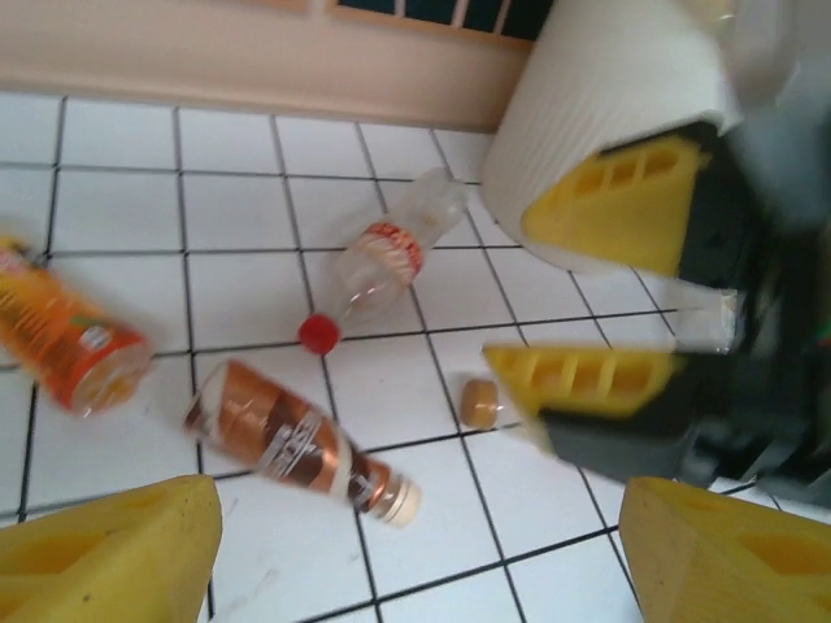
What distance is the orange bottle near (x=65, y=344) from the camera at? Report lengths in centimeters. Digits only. 30.6
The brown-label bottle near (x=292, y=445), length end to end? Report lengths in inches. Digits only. 6.5
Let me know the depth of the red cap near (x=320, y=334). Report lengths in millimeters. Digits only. 395
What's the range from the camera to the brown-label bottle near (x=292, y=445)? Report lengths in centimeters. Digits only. 32.1
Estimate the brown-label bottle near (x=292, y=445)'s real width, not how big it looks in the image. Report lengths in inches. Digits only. 1.9
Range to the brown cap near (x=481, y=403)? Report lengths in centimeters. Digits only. 40.0
